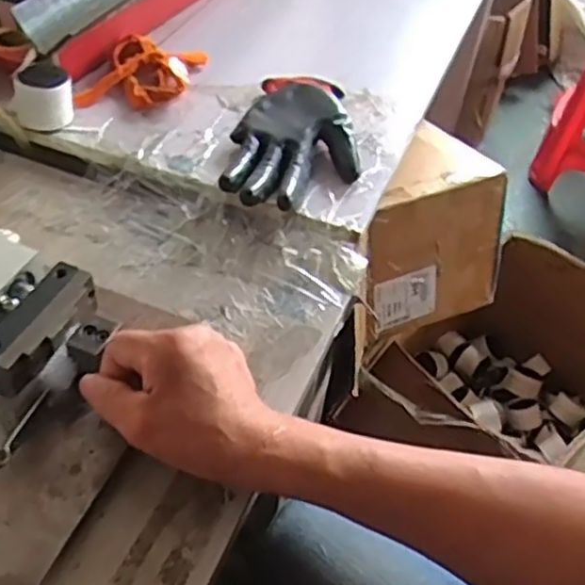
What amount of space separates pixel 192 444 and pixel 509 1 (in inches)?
78.47

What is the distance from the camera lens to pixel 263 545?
1.866ft

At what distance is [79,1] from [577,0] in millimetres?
2079

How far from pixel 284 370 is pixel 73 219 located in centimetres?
24.0

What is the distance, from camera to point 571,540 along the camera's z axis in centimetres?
37.7

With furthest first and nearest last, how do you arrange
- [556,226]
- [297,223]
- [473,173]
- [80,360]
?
[556,226]
[473,173]
[297,223]
[80,360]

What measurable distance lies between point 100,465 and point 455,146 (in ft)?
2.29

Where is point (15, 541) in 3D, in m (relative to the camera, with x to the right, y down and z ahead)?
(-0.158, 0.142, 0.400)

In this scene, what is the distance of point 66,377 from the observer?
1.489 feet

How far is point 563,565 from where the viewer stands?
38.4cm

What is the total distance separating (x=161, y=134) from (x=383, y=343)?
463 mm

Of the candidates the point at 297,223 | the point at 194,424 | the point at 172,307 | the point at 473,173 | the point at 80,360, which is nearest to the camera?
the point at 194,424

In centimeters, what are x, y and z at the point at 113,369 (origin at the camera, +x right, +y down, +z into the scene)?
(-11.2, 4.8, 43.6)

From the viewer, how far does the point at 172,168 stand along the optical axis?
0.64m

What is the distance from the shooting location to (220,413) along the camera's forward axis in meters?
0.41

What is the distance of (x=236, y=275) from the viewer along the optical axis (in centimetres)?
57.4

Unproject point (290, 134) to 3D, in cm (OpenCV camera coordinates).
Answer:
(-0.2, -14.6, 64.7)

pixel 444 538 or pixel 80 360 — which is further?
pixel 80 360

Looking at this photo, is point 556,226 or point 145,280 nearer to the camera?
point 145,280

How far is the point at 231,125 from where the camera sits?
68.9 cm

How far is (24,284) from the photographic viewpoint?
50.2cm

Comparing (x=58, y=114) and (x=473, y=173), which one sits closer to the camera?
(x=58, y=114)

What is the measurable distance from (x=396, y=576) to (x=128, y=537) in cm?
22.6
